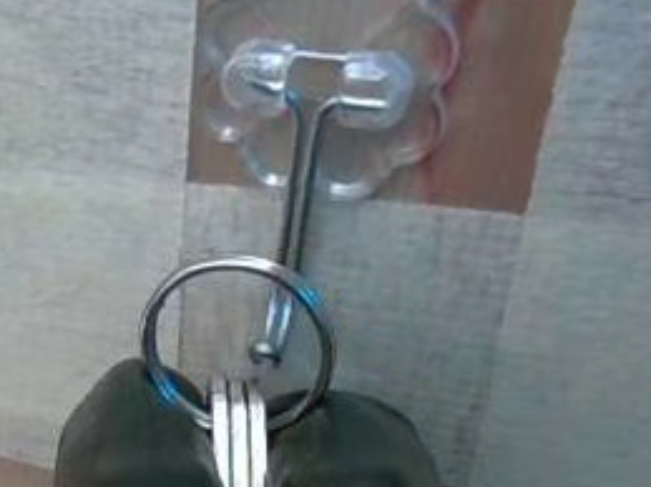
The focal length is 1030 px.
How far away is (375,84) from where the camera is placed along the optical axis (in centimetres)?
9.8

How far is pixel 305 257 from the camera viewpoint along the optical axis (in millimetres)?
110

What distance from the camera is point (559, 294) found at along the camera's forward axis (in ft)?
0.352

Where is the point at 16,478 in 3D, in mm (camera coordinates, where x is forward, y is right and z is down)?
(135, -43, 32)

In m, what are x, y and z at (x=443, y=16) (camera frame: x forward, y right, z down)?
(0.096, 0.010, -0.020)

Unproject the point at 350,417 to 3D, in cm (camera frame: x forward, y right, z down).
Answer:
(11.1, 0.3, 1.9)

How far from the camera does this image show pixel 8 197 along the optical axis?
0.364 ft

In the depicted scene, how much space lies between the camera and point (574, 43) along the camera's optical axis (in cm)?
9.4

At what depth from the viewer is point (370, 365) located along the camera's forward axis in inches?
4.60

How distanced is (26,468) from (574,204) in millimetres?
79

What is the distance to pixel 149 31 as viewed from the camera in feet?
0.326

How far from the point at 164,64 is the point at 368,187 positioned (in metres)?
0.023

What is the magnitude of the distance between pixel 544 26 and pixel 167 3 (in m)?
0.034

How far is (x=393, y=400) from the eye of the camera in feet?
0.387

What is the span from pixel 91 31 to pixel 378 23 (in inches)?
1.07

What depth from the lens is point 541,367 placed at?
0.366 feet
